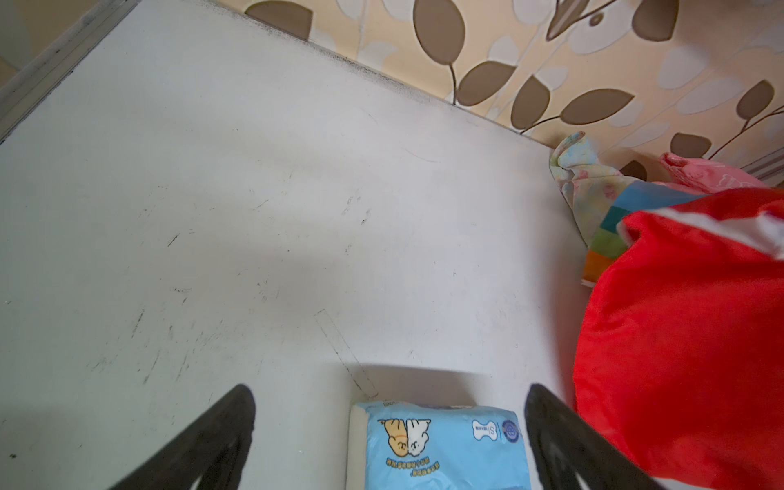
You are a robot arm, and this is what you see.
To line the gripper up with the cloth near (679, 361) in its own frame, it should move 308 millimeters to the right and 145 millimeters down.
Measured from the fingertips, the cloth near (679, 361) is 369 millimeters away.
